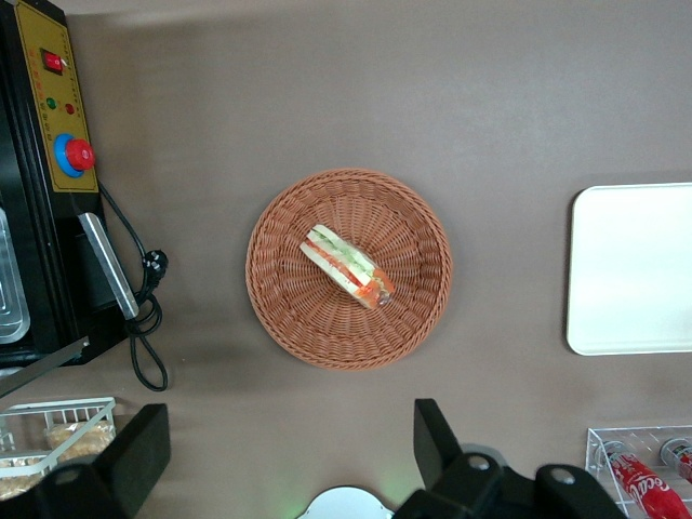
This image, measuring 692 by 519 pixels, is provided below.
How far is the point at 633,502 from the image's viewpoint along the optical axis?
2.171 feet

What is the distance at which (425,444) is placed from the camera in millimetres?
136

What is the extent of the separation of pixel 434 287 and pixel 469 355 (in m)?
0.14

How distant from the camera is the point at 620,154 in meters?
0.62

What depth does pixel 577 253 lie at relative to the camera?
641mm

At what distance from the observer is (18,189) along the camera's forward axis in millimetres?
499

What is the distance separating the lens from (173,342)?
678 mm

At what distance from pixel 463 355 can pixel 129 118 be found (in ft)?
2.07

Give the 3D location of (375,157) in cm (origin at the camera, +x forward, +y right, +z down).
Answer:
(62.5, 4.0, -16.1)

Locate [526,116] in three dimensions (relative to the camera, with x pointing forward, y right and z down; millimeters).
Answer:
(613, 260, -218)

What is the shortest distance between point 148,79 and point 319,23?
0.26m

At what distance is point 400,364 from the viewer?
679mm

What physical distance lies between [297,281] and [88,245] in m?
0.30

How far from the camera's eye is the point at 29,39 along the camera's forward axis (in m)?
0.51

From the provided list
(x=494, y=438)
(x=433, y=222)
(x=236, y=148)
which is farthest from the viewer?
(x=494, y=438)

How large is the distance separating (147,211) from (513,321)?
597 millimetres

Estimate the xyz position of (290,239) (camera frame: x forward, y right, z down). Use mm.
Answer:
(634, -88, -38)

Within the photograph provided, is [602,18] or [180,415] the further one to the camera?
[180,415]

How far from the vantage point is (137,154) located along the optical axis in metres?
0.63

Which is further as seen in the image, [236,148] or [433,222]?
[236,148]

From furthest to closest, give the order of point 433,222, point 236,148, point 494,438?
point 494,438
point 236,148
point 433,222

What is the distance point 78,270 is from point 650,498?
33.69 inches
